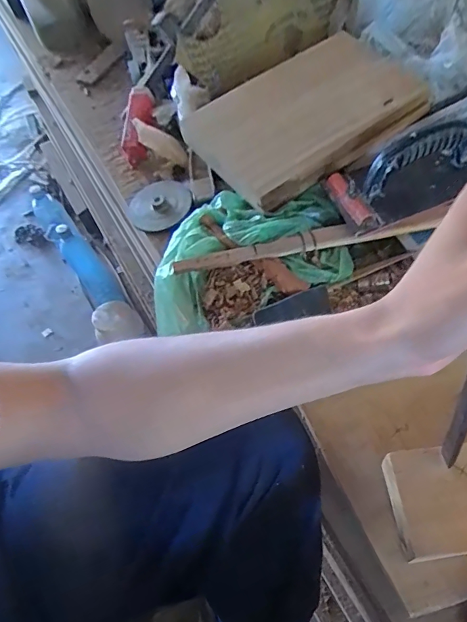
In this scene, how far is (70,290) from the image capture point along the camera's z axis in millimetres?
1614

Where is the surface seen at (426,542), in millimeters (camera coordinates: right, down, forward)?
(163, 194, 302)

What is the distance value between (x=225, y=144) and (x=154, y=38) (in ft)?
1.14

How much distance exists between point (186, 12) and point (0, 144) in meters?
1.83

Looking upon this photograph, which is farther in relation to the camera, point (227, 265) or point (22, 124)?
point (22, 124)

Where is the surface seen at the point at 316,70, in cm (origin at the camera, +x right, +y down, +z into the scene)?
(12.9, -32.6, 68.7)

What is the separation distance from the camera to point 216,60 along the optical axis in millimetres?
823

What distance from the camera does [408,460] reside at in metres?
0.35

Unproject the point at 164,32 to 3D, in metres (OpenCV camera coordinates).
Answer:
(-0.102, -0.450, 0.874)

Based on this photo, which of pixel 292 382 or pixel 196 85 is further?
pixel 196 85

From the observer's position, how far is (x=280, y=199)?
0.59 metres

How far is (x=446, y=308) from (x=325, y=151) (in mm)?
448

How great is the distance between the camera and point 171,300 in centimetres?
59.5

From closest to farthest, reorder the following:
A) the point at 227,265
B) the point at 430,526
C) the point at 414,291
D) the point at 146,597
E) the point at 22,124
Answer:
the point at 414,291 < the point at 430,526 < the point at 146,597 < the point at 227,265 < the point at 22,124

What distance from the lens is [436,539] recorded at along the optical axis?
30.3 centimetres

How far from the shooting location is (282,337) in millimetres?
250

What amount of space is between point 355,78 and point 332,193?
197 millimetres

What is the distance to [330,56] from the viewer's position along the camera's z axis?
2.305 feet

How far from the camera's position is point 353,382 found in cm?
23.9

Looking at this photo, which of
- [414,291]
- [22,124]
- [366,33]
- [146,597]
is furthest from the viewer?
[22,124]

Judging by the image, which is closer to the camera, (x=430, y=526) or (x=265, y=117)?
(x=430, y=526)

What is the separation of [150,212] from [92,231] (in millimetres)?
1141

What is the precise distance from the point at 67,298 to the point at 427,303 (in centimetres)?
157.5
